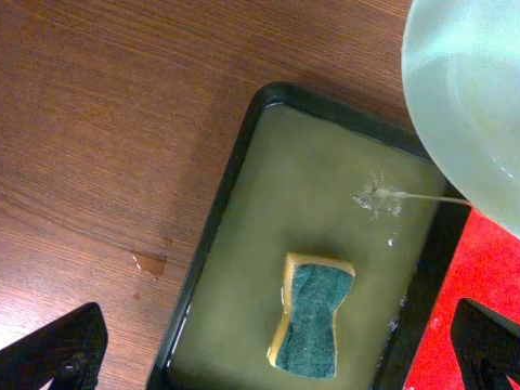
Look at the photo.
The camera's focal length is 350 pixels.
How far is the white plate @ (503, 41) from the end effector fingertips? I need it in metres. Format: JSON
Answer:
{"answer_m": 0.132}
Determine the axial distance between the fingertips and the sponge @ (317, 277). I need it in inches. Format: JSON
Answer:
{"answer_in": 5.9}
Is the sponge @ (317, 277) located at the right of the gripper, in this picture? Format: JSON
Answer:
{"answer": true}
